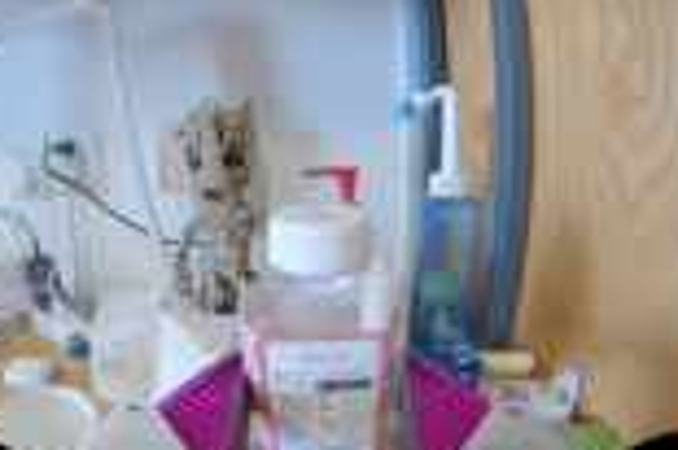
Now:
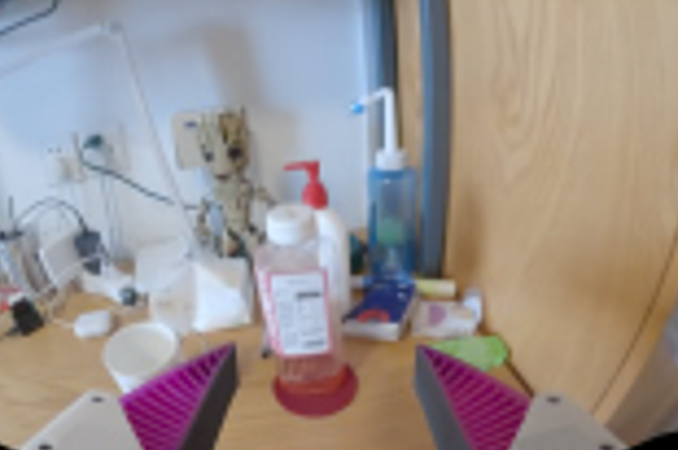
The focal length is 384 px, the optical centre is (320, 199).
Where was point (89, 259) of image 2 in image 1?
[37, 291]
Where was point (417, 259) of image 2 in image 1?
[479, 326]
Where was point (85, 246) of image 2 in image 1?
[35, 274]
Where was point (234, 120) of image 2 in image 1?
[234, 114]
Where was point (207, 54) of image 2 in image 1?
[213, 51]
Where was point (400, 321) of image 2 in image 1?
hidden
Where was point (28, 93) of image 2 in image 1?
[4, 84]
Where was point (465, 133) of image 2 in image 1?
[556, 141]
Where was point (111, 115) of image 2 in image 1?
[89, 120]
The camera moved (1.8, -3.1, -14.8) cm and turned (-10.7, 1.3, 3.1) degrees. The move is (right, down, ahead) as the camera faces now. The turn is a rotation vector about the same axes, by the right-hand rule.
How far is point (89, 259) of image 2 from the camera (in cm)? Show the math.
Match in image 1: (37, 291)
Lens distortion: too large to triangulate
Depth by eye ≈ 50.2 cm
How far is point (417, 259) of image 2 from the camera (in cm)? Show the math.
Match in image 1: (479, 326)
Lens distortion: too large to triangulate
Depth by eye ≈ 50.6 cm
